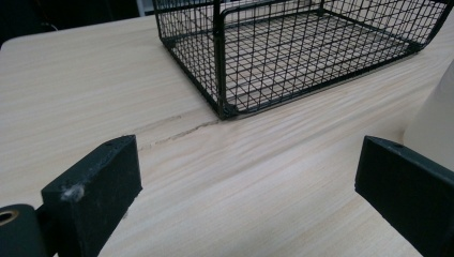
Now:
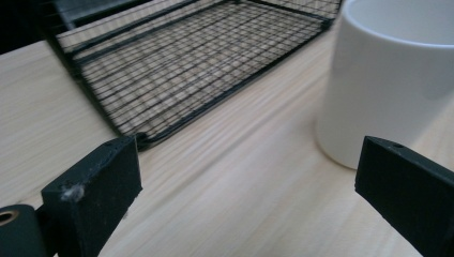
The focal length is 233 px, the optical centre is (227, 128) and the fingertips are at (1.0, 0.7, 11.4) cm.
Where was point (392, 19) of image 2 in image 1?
out of view
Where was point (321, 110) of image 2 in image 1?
[413, 124]
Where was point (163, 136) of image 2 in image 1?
[252, 111]
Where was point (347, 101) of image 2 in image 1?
out of view
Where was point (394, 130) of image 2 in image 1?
out of view
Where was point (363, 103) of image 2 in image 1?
out of view
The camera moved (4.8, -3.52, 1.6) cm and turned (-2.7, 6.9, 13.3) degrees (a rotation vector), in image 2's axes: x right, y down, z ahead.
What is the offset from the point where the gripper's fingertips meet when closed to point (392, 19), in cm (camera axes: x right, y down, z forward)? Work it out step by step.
Match in image 1: out of view, so can't triangulate
Depth ≈ 14.6 cm
Right of the camera ≈ 10.5 cm
Down from the camera ≈ -6.9 cm
Offset = (right, down, depth) - fingertips = (10.5, -6.9, 14.6) - (1.0, 0.7, 11.4) = (9.5, -7.6, 3.2) cm
If I closed now, would that point be between the fingertips? no
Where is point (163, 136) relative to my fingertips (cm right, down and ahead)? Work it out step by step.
Match in image 1: (252, 111)
Lens distortion: small
Without the rotation = (252, 111) rotated by (2.7, -6.9, -13.3) degrees = (218, 98)
Parallax in x = 218 - 163 = 55 px
Pixels from centre = 218 - 227 = -9 px
Depth = (focal length × move right - pixels from centre × move ahead) / parallax = (233 × 4.8 - (-9) × 1.6) / 55 = (1118.4 - (-14.4)) / 55 = 1132.8 / 55 = 20.6 cm
Right of the camera = (x - centre x) × depth / focal length = (163 - 227) × 20.6 / 233 = -5.7 cm
Down from the camera = (y - centre y) × depth / focal length = (136 - 128) × 20.6 / 233 = 0.7 cm
Offset = (right, down, depth) - fingertips = (-5.7, 0.7, 20.6) - (1.0, 0.7, 11.4) = (-6.7, 0.0, 9.2) cm
If I closed now, would that point be between the fingertips? no
